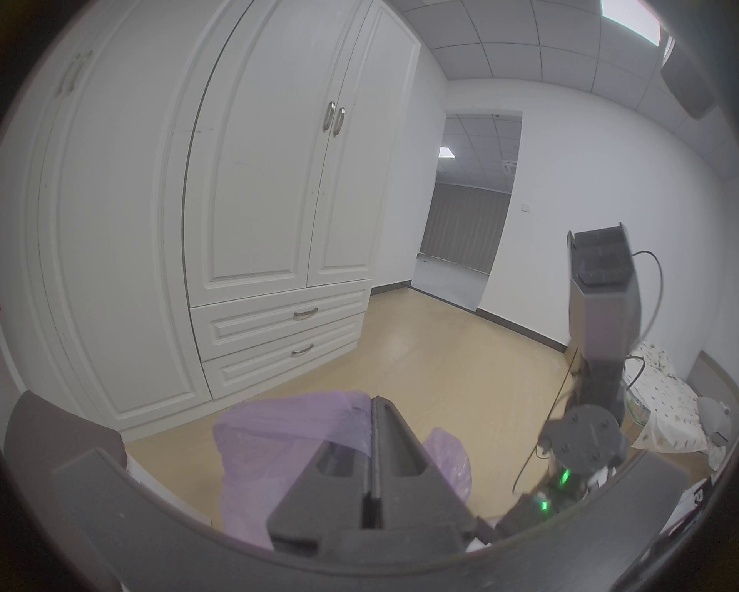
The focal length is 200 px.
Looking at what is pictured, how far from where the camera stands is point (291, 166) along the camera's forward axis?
19.70 inches

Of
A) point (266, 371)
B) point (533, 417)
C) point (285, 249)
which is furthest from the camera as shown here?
point (533, 417)

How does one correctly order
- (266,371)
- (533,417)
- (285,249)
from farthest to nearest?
1. (533,417)
2. (266,371)
3. (285,249)

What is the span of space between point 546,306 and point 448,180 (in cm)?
571.3

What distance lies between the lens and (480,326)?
186.0 centimetres

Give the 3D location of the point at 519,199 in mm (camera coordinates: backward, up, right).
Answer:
(-1623, 1002, 1538)

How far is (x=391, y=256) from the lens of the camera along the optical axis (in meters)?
2.137

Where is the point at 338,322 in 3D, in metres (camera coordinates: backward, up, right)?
(-0.950, -0.122, -0.149)

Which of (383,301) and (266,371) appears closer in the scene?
(266,371)

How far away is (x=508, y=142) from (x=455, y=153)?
1.566 meters

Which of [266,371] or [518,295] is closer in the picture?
[266,371]

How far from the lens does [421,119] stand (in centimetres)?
164.7

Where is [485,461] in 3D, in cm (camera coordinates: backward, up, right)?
(-56.8, -64.1, 45.2)

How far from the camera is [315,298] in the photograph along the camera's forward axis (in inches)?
30.41

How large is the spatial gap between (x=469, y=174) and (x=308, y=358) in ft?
21.003

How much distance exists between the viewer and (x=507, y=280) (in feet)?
6.132

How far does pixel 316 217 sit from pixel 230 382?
65.6 centimetres

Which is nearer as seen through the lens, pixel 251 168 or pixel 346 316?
pixel 251 168

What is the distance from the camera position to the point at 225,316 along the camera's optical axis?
0.509m

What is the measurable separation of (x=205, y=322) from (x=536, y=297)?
8.264 feet

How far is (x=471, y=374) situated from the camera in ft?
3.664

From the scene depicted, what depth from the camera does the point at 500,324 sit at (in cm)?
198.9

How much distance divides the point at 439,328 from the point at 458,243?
4.581 metres
